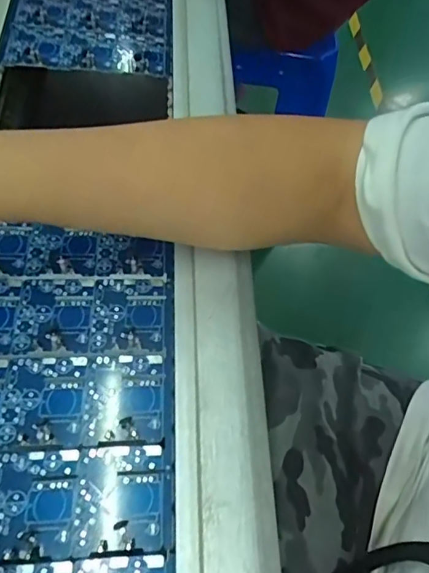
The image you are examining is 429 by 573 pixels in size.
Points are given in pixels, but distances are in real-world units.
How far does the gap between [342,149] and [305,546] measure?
0.316m

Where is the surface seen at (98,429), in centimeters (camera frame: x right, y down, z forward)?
(-6.2, 7.6, 26.2)

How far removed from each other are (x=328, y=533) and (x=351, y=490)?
39mm

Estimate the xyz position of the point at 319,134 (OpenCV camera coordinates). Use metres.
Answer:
(0.064, -0.092, 0.275)

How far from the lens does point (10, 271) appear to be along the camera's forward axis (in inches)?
11.68

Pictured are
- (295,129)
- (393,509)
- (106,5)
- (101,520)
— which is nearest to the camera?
(101,520)

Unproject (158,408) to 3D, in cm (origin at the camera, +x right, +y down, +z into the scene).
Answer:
(-3.1, 6.7, 26.8)

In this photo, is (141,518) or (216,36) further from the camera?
(216,36)

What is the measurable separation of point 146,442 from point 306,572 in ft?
0.776

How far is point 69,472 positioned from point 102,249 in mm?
133

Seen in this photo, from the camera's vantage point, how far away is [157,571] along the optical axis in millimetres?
237

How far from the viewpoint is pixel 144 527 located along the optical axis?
0.806 feet

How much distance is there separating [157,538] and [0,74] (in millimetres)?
348

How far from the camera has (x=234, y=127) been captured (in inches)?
10.55

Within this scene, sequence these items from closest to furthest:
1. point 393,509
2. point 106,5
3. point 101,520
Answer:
1. point 101,520
2. point 393,509
3. point 106,5

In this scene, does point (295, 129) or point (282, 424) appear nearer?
point (295, 129)

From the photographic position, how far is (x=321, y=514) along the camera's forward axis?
39.0 cm

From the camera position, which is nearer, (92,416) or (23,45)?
(92,416)

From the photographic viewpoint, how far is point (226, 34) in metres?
0.398

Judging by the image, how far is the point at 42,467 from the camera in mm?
253

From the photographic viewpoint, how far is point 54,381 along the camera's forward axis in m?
0.271

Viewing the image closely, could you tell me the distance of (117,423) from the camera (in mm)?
263

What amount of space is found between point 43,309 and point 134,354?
61mm
